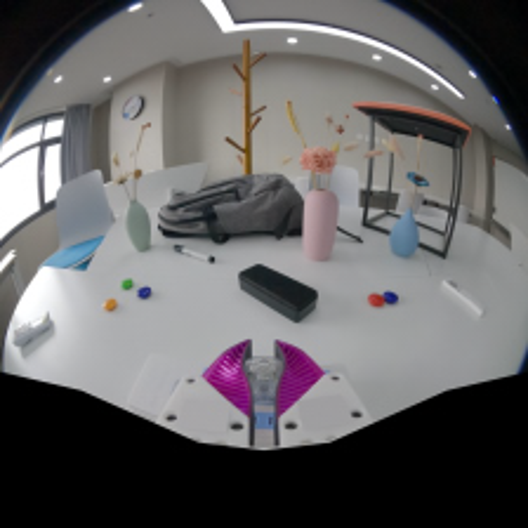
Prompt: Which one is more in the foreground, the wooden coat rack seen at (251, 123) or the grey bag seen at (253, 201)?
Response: the grey bag

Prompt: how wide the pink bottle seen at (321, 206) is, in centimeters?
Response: 6.7 cm

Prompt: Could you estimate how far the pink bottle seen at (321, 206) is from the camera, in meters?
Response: 0.400 m

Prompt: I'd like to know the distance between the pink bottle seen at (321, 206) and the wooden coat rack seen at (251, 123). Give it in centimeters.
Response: 85.8 cm

